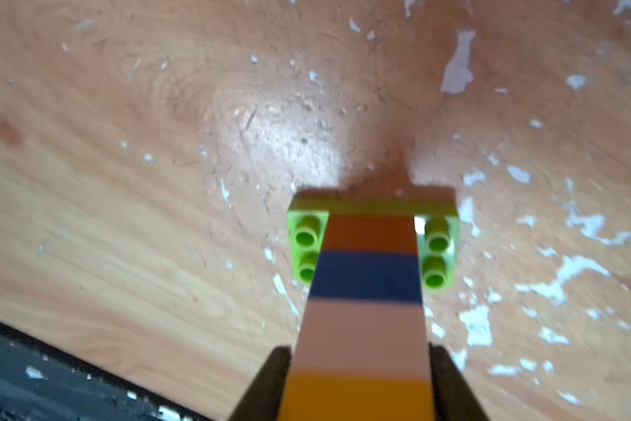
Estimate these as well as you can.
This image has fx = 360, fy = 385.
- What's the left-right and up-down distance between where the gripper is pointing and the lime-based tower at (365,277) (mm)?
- 4 mm right, then 13 mm up
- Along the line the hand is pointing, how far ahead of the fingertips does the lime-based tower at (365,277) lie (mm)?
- 16 mm
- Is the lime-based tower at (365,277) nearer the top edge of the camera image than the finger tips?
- yes
